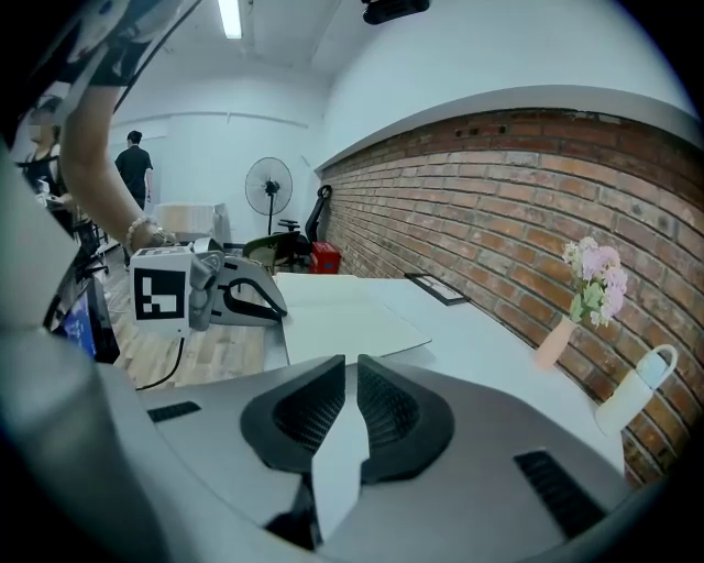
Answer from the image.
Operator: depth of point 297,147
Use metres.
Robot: roughly 2.180m
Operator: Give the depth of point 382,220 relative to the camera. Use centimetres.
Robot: roughly 100.2cm
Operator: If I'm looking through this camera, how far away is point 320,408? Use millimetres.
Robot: roughly 79mm
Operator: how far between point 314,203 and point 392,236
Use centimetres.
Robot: roughly 216.0cm
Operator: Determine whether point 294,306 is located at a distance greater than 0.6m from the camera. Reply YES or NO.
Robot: NO
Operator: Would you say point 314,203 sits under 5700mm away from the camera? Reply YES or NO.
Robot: YES
